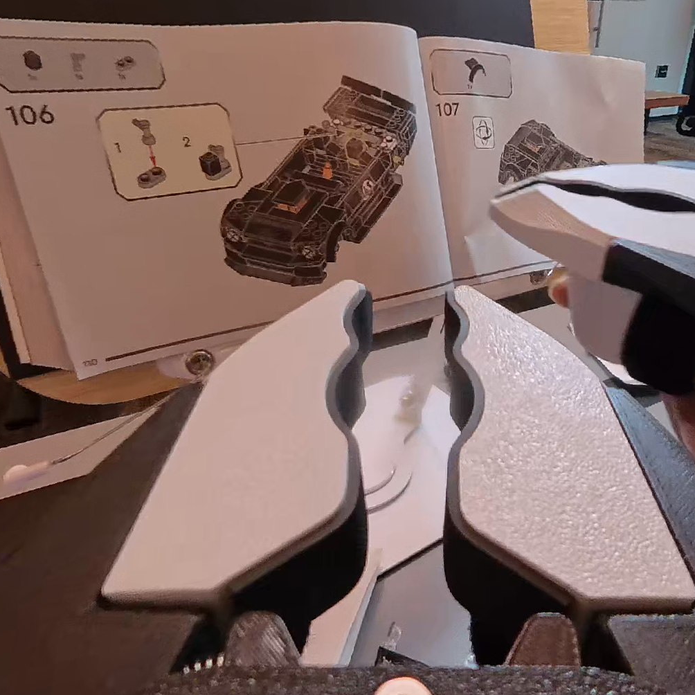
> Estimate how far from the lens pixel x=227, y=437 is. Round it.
about 3 in
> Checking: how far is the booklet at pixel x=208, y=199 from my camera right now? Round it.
about 9 in
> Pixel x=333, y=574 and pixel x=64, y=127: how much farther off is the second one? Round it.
about 6 in
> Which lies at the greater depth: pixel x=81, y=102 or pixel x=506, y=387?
pixel x=81, y=102
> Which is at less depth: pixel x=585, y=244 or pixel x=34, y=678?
pixel x=34, y=678
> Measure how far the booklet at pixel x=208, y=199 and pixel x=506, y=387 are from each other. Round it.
about 7 in
